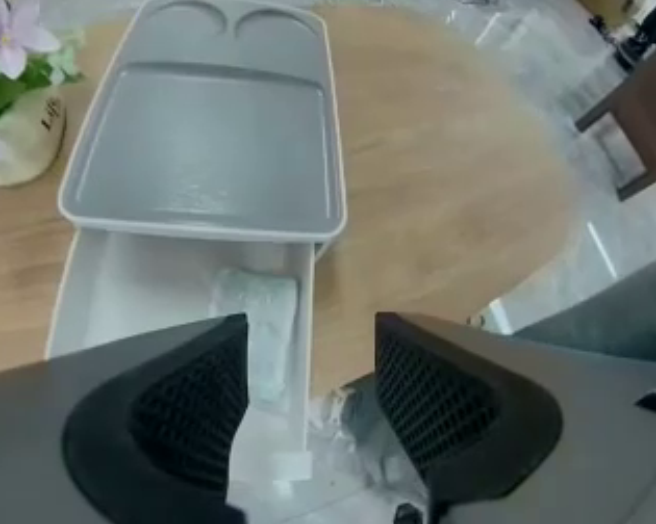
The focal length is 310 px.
From the camera, how far is the white open box at (103,292) (centimeters)?

24.3 centimetres

How far is the spot at pixel (303,354) from where the picture was taken (centimeters)?

23.4 centimetres

Tell me the distance between the camera and the spot at pixel (190,287). (in centimeters)

27.0 centimetres

am i right that the spot at pixel (398,302) is further from camera than the spot at pixel (113,127)
(Y/N)

Y

I want to know how far the spot at pixel (21,283) is from the camera. (in centimeters)

22.8 centimetres

Measure the straight-line distance from the spot at pixel (303,354) to the white open box at (103,292). (in centimeters)

17.7 centimetres

Distance of the spot at pixel (330,298) from camera < 60 centimetres? (Y/N)

Y

please estimate depth for the spot at pixel (119,323)
(in centimeters)

24.6 centimetres

